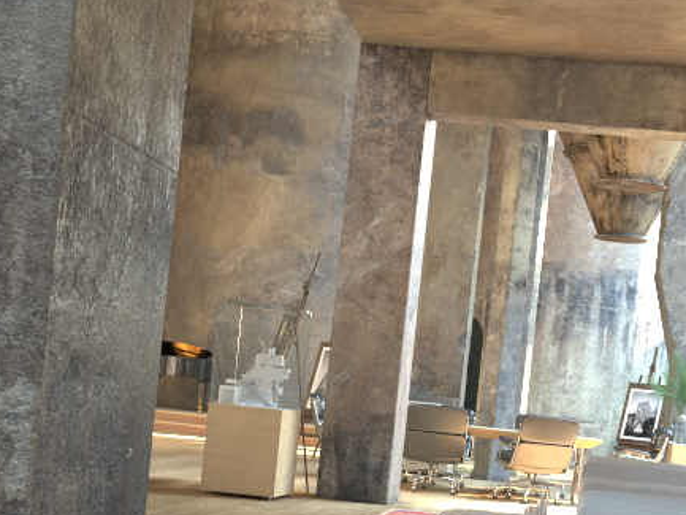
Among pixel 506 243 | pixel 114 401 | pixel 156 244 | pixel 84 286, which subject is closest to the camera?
pixel 84 286

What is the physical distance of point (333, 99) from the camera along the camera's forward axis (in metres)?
26.2

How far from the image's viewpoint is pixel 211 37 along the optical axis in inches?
1061

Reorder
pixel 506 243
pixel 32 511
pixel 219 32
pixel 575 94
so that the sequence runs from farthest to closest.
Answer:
1. pixel 219 32
2. pixel 506 243
3. pixel 575 94
4. pixel 32 511

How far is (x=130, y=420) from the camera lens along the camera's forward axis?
4.98 meters

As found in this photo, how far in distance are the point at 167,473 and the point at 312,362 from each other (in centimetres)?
1280

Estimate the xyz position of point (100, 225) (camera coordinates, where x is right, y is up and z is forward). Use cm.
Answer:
(-77, 9, 458)

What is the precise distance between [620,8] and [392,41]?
2330 mm

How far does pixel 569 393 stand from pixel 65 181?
69.3 ft

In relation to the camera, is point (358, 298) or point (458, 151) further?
point (458, 151)

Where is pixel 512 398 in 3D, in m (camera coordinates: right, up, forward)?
(2.17, -1.80, 17.70)

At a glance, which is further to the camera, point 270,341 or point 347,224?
point 270,341

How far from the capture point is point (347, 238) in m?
11.9

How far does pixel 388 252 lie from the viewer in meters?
11.9

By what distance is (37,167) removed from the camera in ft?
13.9

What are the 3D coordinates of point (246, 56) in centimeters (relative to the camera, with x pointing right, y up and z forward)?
(-174, 363, 2646)

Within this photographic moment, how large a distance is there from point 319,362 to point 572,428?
15.3ft

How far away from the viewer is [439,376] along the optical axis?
61.0ft

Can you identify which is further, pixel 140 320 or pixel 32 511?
pixel 140 320

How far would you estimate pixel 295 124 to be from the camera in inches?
1028

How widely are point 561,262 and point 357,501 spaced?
13947 millimetres

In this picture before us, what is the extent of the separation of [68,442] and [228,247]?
21721 millimetres

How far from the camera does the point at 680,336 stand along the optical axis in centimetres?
1762
